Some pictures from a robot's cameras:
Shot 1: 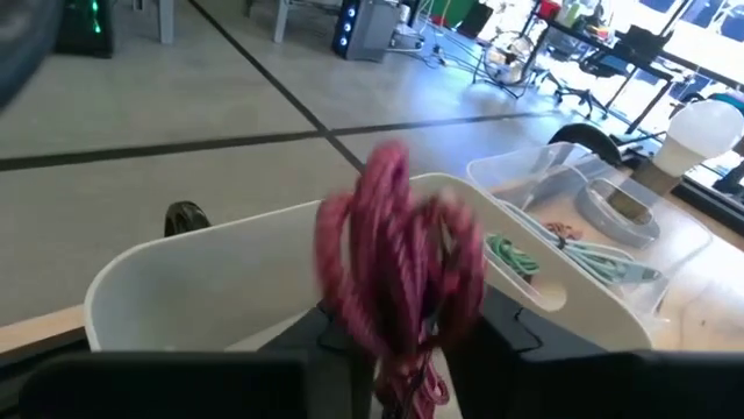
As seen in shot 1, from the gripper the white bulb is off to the right.
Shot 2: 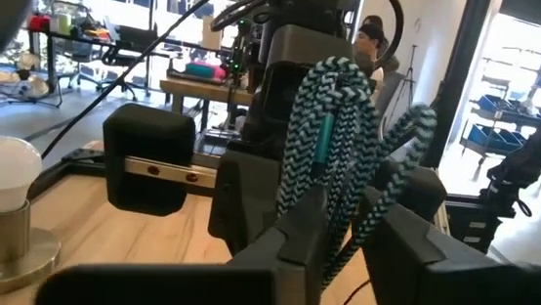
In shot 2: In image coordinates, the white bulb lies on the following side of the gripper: left.
